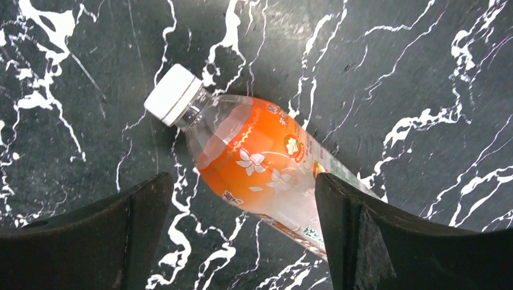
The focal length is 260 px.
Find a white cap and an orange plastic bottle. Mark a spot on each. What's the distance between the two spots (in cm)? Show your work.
White cap: at (178, 86), depth ≈ 14.5 cm
Orange plastic bottle: at (261, 159), depth ≈ 14.3 cm
Offset in the image plane ≈ 6.1 cm
Depth offset = 14.5 − 14.3 = 0.2 cm
Distance = √(offset in the image plane² + depth offset²) = √(6.1² + 0.2²) = 6.1 cm
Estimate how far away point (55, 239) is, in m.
0.06
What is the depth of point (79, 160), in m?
0.18
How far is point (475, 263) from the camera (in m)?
0.05
